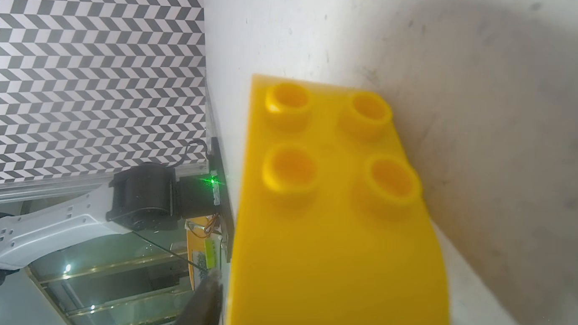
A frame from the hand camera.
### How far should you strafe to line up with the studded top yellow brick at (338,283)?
right: 1.0 cm

